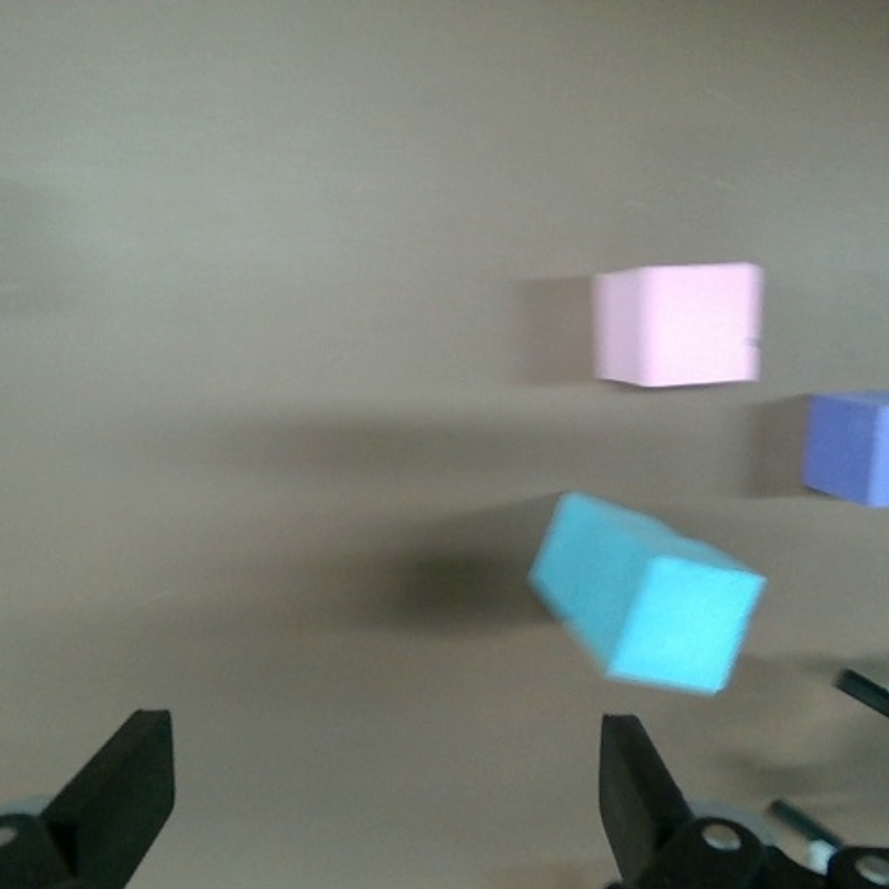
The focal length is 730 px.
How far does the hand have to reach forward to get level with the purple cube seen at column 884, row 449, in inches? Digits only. 9.7
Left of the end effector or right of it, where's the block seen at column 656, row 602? right
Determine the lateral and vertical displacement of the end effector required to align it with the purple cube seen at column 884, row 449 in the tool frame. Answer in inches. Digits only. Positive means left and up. -10.4, 1.8
